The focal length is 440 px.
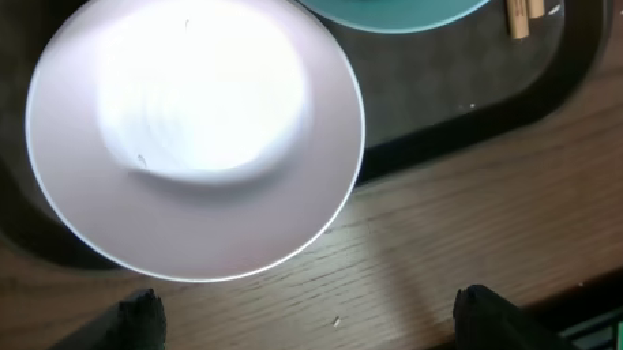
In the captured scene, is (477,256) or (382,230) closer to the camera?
(382,230)

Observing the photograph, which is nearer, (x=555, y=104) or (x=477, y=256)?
(x=555, y=104)

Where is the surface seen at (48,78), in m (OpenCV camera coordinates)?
(-0.088, -0.033, 0.145)

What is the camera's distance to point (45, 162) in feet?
0.509

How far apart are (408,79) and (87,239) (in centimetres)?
15.5

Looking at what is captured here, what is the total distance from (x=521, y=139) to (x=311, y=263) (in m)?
0.132

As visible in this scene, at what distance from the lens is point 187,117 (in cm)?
19.7

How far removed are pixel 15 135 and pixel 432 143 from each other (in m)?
0.193

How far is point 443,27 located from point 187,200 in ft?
0.471

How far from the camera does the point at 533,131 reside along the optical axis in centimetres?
23.8

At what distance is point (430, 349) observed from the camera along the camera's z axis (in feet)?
0.960

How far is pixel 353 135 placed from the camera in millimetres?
170

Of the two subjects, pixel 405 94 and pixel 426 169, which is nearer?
pixel 405 94

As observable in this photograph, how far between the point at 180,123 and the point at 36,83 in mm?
64

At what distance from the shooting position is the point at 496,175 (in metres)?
0.245

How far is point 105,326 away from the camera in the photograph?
0.078 m

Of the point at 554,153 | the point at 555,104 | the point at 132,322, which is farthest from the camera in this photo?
the point at 554,153

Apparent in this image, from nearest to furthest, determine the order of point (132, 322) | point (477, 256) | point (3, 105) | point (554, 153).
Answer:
1. point (132, 322)
2. point (3, 105)
3. point (554, 153)
4. point (477, 256)

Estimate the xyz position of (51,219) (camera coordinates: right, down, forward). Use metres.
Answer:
(-0.123, 0.021, 0.208)

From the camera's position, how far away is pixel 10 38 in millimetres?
172

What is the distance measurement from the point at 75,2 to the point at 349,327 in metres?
0.224

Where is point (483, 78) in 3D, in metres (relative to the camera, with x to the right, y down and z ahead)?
(0.085, -0.048, 0.218)

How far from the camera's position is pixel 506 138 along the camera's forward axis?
0.752ft
